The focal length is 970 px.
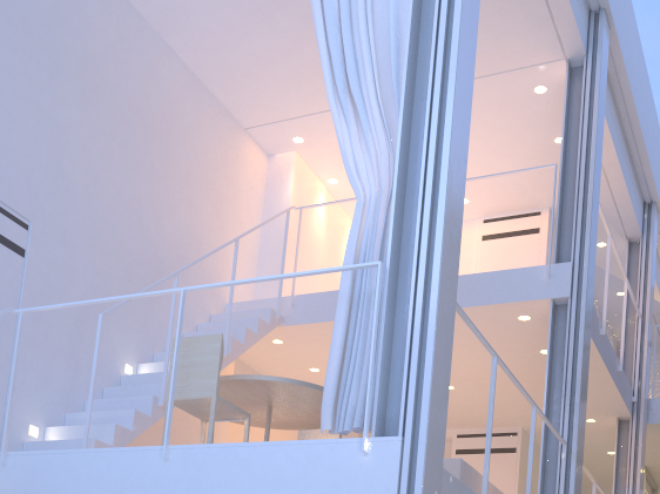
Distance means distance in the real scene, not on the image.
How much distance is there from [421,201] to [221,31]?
8.28 ft

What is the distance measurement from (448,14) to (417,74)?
17cm

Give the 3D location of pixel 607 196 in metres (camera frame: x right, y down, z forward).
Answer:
(1.62, -0.25, 6.17)

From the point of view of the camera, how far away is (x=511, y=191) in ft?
20.4

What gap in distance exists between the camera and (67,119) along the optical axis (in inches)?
174

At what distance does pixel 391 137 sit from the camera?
125 inches

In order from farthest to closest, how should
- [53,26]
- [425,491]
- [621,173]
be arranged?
[621,173] → [53,26] → [425,491]

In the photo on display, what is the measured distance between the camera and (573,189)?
4.88 metres

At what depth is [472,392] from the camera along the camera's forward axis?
589 cm

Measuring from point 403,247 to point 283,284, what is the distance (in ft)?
9.16

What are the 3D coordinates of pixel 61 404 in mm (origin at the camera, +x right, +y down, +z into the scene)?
(-1131, 632, 4056)

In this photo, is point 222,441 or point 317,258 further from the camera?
point 317,258

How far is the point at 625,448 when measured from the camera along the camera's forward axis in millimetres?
6042

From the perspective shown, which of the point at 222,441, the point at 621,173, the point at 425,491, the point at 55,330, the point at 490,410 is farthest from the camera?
the point at 621,173

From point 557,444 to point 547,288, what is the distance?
72 cm

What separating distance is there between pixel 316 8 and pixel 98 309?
1657 millimetres

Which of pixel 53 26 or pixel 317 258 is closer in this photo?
pixel 53 26

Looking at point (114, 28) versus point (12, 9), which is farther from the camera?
point (114, 28)

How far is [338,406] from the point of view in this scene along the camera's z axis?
2845mm

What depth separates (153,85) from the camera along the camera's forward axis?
16.6ft

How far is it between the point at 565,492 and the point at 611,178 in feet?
7.67

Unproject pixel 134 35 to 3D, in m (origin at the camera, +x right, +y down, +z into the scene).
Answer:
(-0.91, -0.92, 4.98)

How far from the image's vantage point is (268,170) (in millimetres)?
6011
